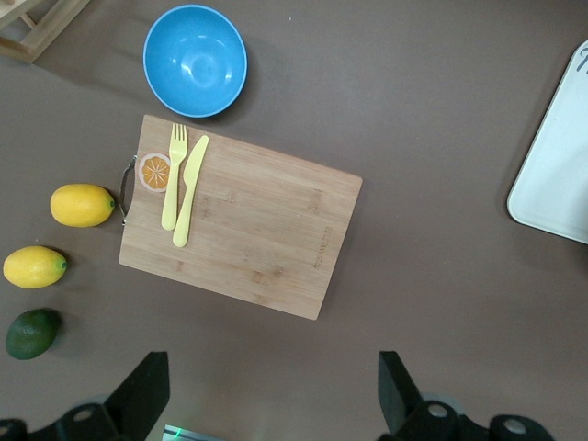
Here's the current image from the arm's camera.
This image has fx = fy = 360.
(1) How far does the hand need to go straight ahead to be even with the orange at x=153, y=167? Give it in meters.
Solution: 0.375 meters
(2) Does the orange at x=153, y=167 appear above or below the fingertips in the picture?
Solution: Above
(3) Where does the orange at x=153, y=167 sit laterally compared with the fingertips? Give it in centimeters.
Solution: Left by 20.3 centimeters
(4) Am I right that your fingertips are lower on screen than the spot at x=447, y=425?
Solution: No
